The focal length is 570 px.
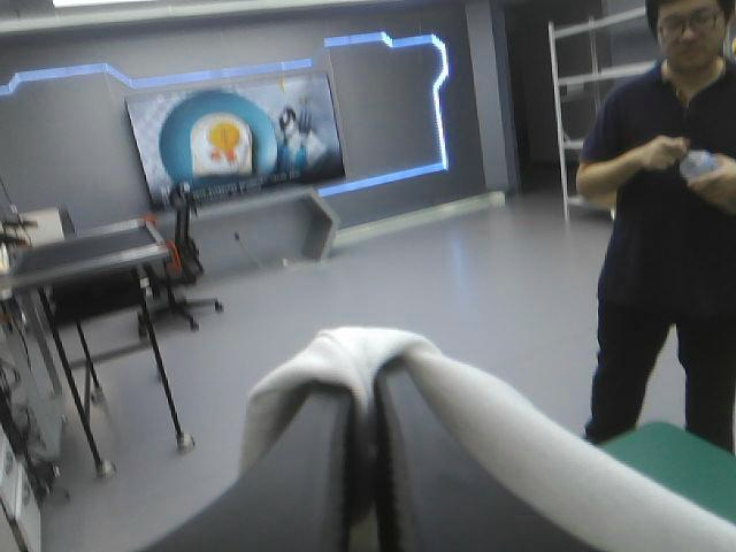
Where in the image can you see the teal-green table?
(679, 461)

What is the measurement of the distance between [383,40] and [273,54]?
119.9 cm

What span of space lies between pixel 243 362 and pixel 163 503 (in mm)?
1296

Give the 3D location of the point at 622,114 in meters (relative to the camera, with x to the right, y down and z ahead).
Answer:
(0.628, -0.324, 1.389)

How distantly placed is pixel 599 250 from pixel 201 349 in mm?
3130

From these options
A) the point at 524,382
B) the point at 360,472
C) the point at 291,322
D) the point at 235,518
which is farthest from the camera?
the point at 291,322

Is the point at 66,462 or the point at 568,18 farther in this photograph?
the point at 568,18

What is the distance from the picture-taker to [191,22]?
527.5cm

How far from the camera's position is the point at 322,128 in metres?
5.773

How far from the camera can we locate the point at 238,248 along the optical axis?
576.5 centimetres

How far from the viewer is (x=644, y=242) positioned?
143.3cm

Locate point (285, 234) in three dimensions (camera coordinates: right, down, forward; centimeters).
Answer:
(-80.9, -14.4, 592.5)

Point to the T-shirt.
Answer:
[345,351]

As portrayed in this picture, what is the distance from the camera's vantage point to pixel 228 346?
4020 millimetres

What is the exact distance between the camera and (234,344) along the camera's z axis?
13.276ft

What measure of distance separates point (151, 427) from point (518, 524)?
343.1 centimetres

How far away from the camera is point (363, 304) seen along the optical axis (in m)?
4.250

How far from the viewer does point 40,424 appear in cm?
312.3

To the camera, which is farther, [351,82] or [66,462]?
[351,82]
